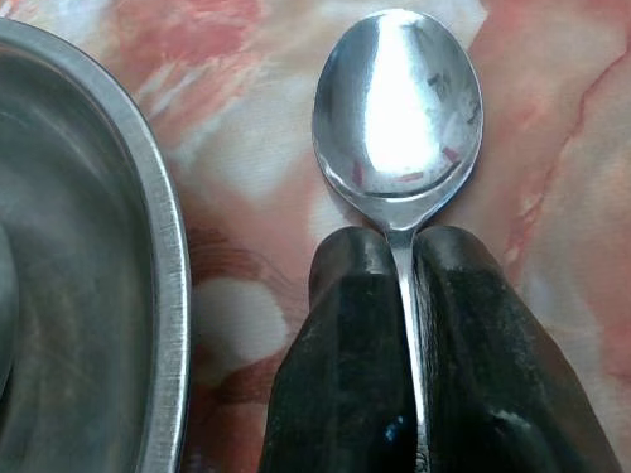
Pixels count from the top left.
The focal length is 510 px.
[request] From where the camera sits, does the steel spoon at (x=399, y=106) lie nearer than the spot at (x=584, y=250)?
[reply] No.
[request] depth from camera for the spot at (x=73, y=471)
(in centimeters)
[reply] 9.6 cm.
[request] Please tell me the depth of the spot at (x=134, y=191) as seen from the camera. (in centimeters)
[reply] 11.1 cm.
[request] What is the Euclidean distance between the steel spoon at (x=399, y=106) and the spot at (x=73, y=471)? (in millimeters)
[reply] 97 mm.
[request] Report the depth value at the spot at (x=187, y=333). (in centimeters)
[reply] 8.6 cm.
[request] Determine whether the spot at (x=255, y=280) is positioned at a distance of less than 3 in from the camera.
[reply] No.
